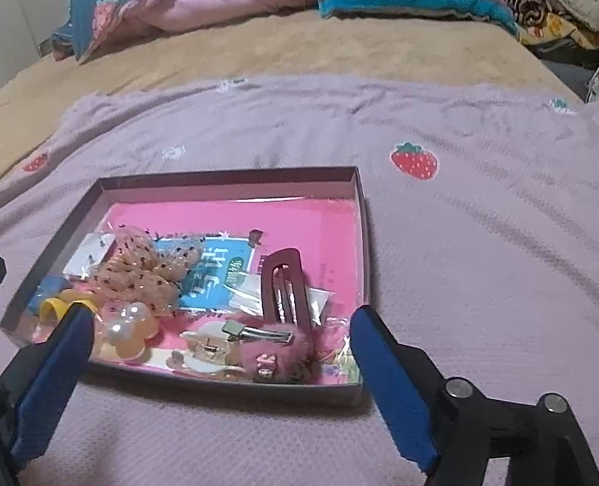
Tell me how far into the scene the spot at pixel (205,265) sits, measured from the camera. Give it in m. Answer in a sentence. The camera is 0.338 meters from the spot at pixel (205,265).
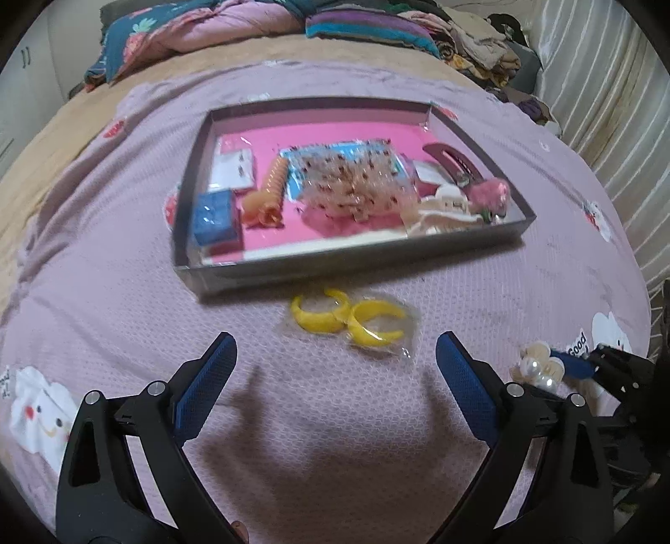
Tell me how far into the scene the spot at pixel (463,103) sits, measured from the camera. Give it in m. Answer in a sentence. The camera is 0.417 meters from the spot at pixel (463,103).
